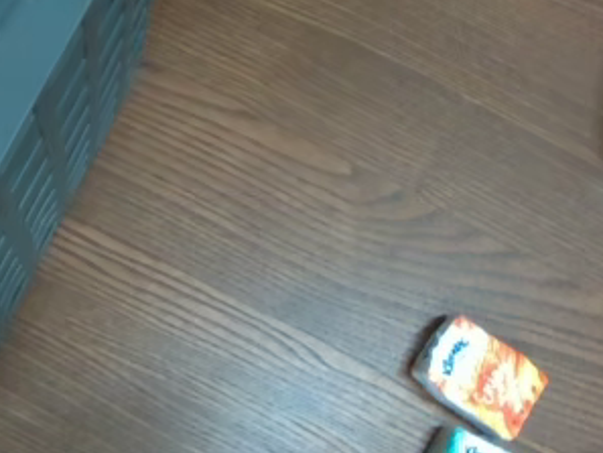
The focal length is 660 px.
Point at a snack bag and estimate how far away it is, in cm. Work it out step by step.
Position in the image: (484, 378)
Edge pixels: (428, 342), (529, 410)
Apparent size = sqrt((529 - 428)**2 + (410 - 342)**2) = 122 px
Physical size ~ 7.8 cm
Depth = focal length * physical size / apparent size = 660 * 7.8 / 122 = 42.2 cm
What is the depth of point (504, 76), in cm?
49.2
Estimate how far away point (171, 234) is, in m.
0.43
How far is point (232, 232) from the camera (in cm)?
44.0
